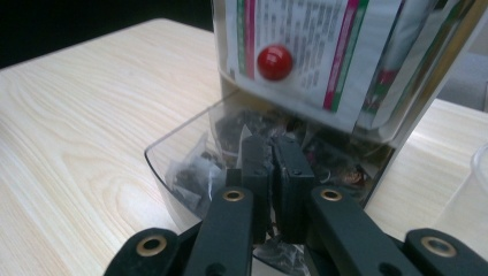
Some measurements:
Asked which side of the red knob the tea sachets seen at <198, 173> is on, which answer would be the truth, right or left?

left

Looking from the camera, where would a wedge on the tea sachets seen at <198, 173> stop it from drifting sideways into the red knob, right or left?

right

